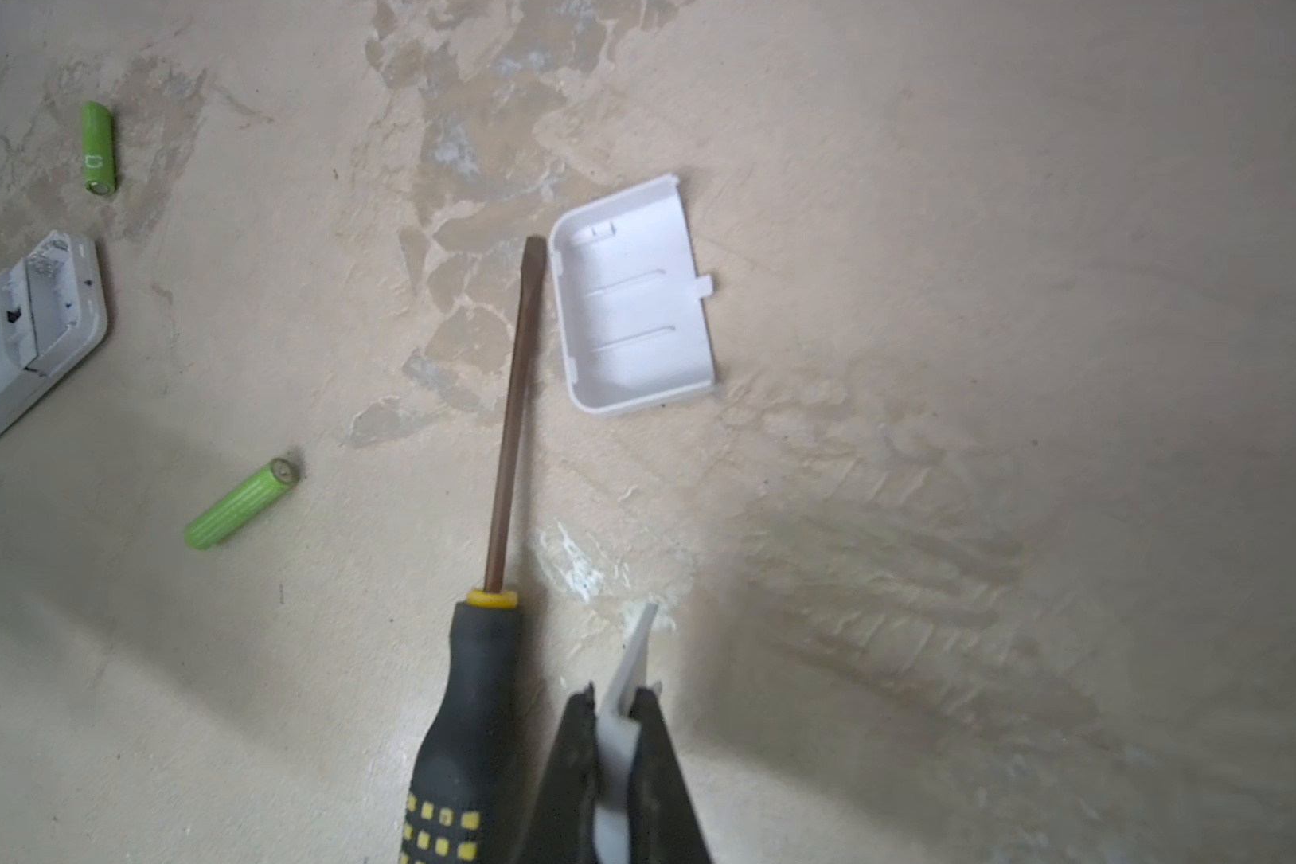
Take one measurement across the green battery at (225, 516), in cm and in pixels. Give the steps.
Actual size: about 4.5 cm
Edge pixels: (189, 545), (292, 465)
Apparent size = sqrt((292 - 189)^2 + (545 - 465)^2) = 130 px
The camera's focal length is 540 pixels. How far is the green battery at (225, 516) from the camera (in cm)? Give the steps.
Depth = focal length * actual size / apparent size = 540 * 4.5 / 130 = 18.7 cm
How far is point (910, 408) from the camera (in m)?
0.125
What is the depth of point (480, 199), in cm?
17.6
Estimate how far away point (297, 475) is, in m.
0.184
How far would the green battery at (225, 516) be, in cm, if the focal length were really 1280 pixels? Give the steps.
Depth = focal length * actual size / apparent size = 1280 * 4.5 / 130 = 44.3 cm
